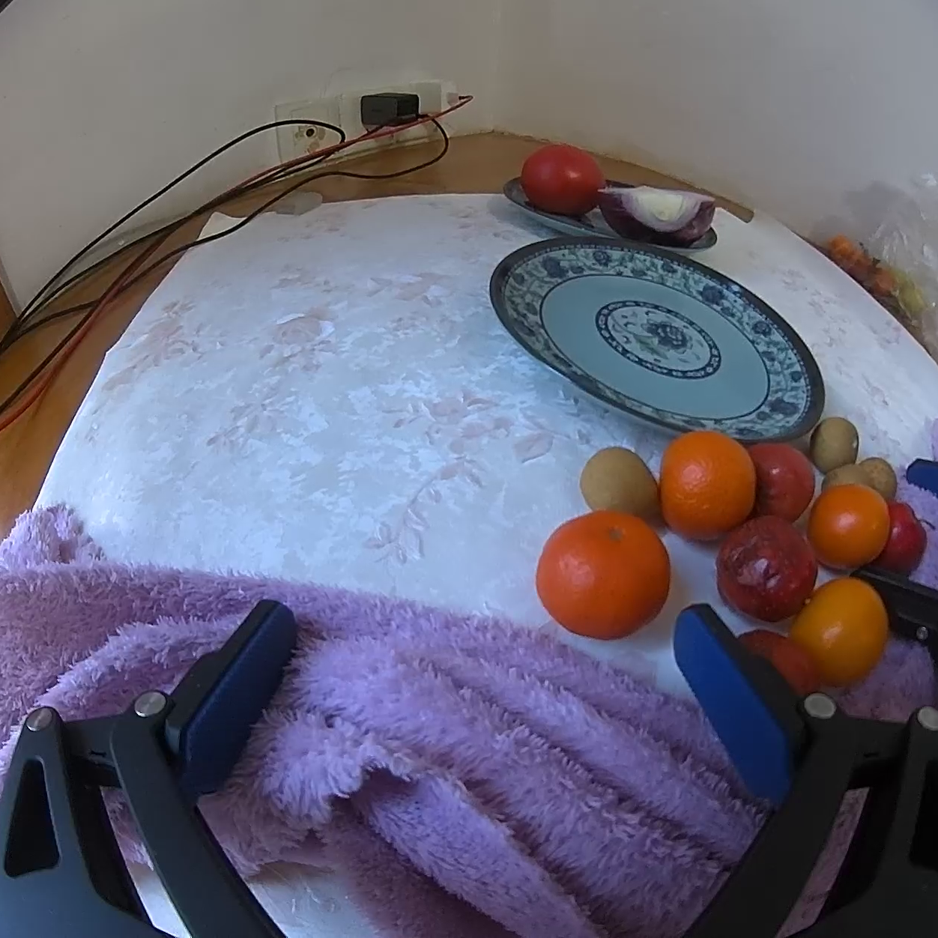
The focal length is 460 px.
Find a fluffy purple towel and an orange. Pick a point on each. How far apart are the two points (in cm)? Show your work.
Fluffy purple towel: at (491, 781), depth ≈ 7.6 cm
Orange: at (603, 578), depth ≈ 10.4 cm
Offset in the image plane ≈ 4.5 cm
Depth offset = 10.4 - 7.6 = 2.8 cm
Straight-line distance = sqrt(offset in the image plane^2 + depth offset^2) = sqrt(4.5^2 + 2.8^2) = 5.3 cm
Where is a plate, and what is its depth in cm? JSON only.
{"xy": [644, 327], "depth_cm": 21.5}
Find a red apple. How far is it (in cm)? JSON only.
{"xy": [782, 469], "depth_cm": 12.9}
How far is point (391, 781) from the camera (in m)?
0.073
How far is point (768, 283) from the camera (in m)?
0.290
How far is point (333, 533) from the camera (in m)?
0.137
